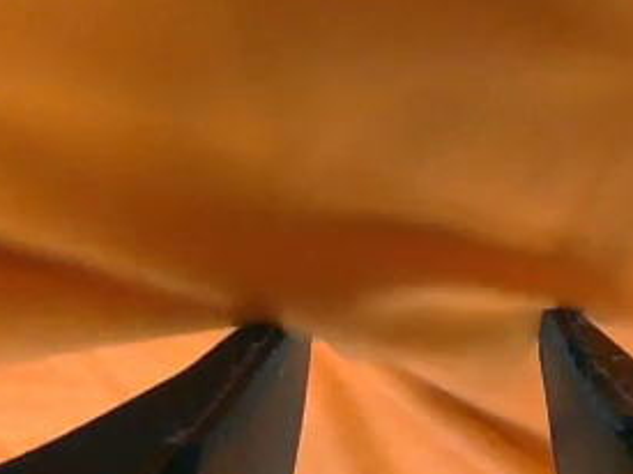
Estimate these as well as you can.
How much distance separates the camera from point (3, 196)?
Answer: 12.7 cm
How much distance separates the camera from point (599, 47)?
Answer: 9.9 cm
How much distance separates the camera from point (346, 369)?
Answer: 15.4 cm
